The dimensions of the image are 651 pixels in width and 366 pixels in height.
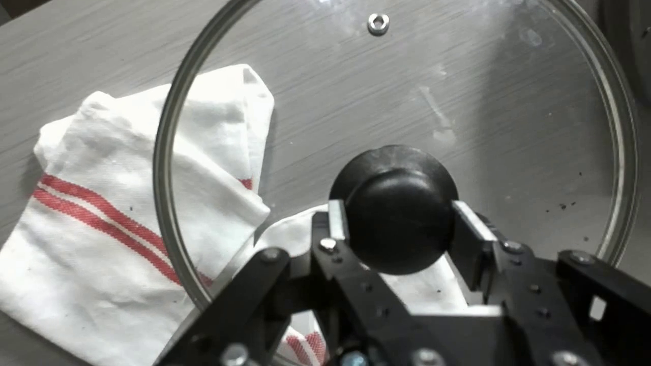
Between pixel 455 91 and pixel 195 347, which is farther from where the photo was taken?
pixel 455 91

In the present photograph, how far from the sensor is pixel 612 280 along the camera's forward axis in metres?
0.107

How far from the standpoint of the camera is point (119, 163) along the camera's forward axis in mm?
264

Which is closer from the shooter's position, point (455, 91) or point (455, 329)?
point (455, 329)

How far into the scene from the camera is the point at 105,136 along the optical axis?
0.835 ft

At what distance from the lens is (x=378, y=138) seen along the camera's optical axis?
29.9 cm

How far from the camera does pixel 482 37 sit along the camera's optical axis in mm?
281

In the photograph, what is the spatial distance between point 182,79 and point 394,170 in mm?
117

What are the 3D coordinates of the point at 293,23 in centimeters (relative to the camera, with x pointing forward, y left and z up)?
(26.2, 2.3, 11.3)

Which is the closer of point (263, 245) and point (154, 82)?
point (154, 82)

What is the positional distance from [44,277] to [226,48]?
23.6cm

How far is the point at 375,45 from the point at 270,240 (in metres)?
0.171

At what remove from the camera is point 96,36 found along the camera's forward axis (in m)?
0.252

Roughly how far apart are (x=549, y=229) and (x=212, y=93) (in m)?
0.323

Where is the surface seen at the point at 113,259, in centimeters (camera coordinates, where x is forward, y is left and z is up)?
(29.1, 16.5, -5.9)

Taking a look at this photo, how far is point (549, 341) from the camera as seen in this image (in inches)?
3.02

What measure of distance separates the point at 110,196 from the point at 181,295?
95 millimetres

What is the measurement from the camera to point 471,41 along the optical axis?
28.1cm

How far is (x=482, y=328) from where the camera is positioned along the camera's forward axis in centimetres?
9.2

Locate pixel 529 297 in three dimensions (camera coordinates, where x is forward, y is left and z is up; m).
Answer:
(0.094, -0.051, -0.029)

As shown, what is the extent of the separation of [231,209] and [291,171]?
57 mm
